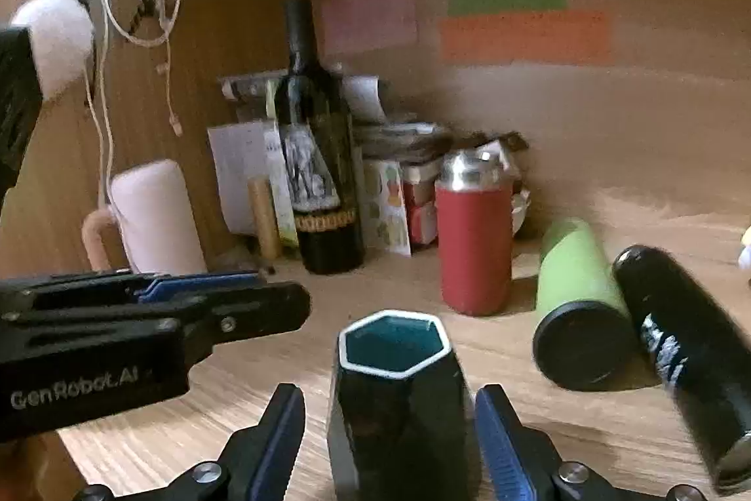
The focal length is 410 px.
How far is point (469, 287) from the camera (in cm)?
32.1
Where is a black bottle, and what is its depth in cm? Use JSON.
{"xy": [703, 365], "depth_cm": 16.4}
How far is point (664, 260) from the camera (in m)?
0.251
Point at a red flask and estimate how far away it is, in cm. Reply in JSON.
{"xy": [474, 247], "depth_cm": 30.4}
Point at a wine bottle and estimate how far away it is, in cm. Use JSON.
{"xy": [320, 168], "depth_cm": 37.9}
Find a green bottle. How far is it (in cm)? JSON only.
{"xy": [578, 306], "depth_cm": 21.3}
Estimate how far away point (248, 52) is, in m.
0.482
